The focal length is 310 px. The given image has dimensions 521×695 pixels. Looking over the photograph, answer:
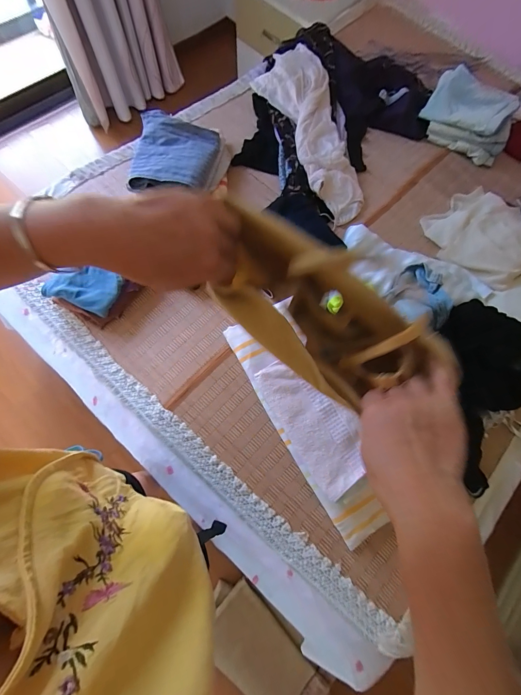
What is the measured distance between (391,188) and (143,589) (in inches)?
47.54

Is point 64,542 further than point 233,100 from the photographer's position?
No

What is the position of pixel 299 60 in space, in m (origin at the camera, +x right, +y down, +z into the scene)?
(0.145, -1.055, 1.183)

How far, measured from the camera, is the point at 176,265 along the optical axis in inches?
9.49

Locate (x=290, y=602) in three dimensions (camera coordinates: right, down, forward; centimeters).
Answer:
(6.7, 57.6, 66.6)

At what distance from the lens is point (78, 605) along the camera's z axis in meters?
0.21

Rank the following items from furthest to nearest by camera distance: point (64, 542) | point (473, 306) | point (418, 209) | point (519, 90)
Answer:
point (519, 90)
point (418, 209)
point (473, 306)
point (64, 542)

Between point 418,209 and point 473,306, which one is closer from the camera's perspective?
point 473,306

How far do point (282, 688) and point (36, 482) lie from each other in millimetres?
1112

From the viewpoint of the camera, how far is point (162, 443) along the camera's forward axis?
74.1 cm

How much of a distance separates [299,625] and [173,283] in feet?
2.73

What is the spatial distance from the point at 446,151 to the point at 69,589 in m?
1.49

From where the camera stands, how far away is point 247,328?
1.014 feet

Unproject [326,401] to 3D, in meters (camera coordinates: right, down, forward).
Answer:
(0.151, 0.126, 0.695)

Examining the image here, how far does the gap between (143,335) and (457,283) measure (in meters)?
0.87

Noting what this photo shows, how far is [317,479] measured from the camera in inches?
25.15

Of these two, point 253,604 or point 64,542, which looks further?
point 253,604

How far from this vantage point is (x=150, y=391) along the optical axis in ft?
2.51

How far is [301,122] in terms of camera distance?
1.05m

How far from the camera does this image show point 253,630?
0.97 m

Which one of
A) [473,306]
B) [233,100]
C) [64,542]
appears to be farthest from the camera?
[233,100]

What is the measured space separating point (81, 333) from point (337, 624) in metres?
0.93

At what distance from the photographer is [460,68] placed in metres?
1.15
